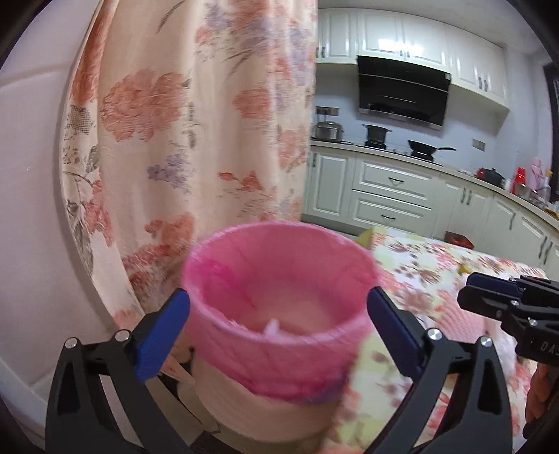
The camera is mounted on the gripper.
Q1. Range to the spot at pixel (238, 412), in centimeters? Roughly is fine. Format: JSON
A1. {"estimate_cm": 22}

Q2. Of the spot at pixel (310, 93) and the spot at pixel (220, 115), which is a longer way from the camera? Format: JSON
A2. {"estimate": "spot at pixel (310, 93)"}

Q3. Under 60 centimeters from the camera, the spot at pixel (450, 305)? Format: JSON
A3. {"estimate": true}

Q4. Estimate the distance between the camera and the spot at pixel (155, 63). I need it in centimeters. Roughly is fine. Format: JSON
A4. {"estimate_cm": 17}

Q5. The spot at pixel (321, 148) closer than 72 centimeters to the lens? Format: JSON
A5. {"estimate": false}

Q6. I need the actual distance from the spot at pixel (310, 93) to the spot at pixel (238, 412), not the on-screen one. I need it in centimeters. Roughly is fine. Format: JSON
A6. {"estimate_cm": 79}

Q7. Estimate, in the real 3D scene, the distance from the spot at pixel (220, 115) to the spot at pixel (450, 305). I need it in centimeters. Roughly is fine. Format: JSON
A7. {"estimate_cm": 51}

